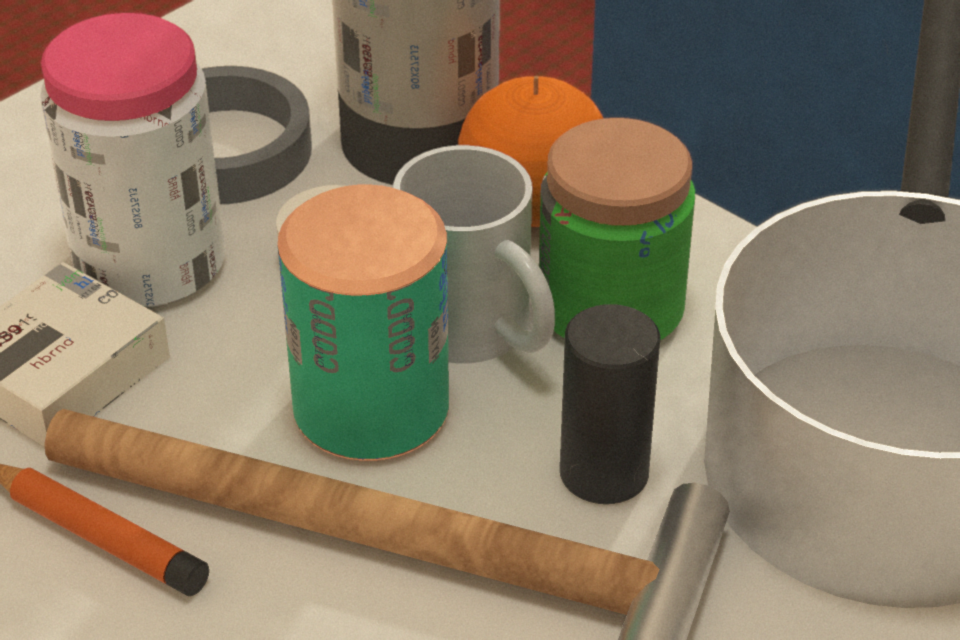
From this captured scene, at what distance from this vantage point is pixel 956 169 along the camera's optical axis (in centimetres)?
135.9

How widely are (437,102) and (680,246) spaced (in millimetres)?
170

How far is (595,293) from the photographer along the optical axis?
90.9cm

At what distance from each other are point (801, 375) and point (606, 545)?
144 millimetres

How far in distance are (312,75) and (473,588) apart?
398mm

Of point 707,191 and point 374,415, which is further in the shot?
point 707,191

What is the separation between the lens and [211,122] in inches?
42.58

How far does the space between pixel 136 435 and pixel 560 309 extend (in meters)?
0.213

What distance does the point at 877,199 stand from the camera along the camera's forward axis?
2.887 ft

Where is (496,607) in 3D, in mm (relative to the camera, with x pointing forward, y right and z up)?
(821, 7, -123)

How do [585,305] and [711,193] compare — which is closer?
[585,305]

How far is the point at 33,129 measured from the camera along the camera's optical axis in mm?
1077

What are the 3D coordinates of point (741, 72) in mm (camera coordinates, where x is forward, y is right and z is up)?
(1459, 199, 189)

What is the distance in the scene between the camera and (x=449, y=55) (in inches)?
38.76

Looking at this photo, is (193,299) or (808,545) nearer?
(808,545)

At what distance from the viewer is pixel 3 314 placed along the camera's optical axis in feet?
3.018

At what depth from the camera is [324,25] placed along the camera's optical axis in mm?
1155
